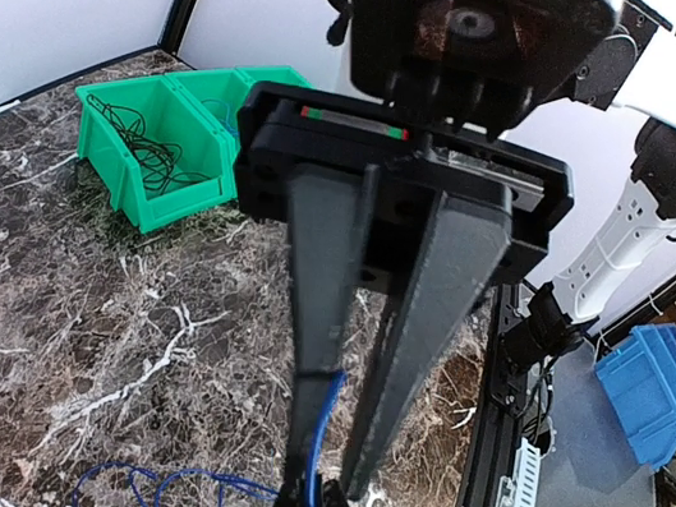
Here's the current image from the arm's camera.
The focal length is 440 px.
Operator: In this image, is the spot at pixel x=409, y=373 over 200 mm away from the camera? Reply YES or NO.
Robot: NO
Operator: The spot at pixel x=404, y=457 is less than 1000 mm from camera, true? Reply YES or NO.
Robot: YES
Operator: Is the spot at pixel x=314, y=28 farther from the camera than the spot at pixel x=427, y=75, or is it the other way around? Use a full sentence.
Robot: Comparing the spot at pixel x=427, y=75 and the spot at pixel x=314, y=28, the more distant object is the spot at pixel x=314, y=28.
